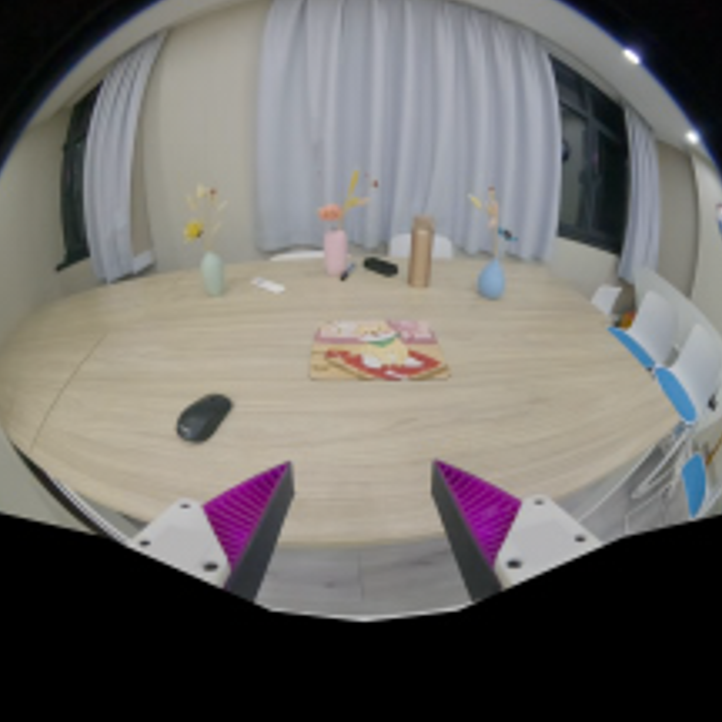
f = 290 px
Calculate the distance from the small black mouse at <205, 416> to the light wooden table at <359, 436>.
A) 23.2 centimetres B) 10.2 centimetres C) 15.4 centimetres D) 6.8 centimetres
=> A) 23.2 centimetres
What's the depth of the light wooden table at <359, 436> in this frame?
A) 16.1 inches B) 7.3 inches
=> A) 16.1 inches
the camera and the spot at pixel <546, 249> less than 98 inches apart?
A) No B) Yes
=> B) Yes
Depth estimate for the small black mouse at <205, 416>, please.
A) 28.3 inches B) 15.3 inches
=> B) 15.3 inches
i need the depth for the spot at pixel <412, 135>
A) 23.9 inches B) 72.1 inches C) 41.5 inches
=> C) 41.5 inches
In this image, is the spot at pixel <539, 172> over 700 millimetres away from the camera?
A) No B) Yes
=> B) Yes
